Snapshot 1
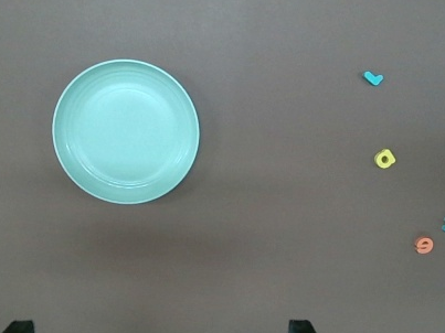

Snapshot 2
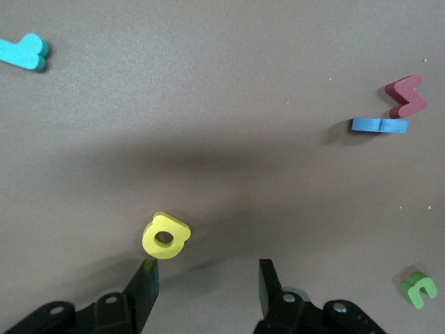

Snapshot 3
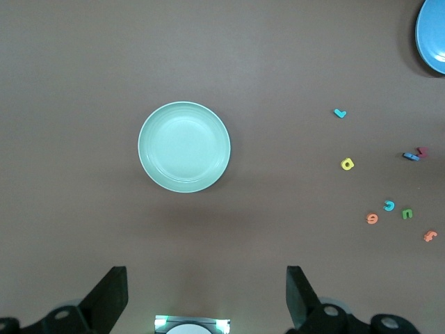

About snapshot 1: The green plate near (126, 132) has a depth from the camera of 59.3 centimetres.
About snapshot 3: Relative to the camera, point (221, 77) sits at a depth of 57.5 centimetres.
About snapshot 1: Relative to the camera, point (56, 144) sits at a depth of 55.9 centimetres.
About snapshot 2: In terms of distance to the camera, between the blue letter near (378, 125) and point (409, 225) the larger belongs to point (409, 225).
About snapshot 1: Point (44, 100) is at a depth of 57.3 centimetres.
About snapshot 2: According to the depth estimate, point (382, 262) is 20.8 centimetres from the camera.
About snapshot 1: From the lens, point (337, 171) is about 64.5 centimetres away.
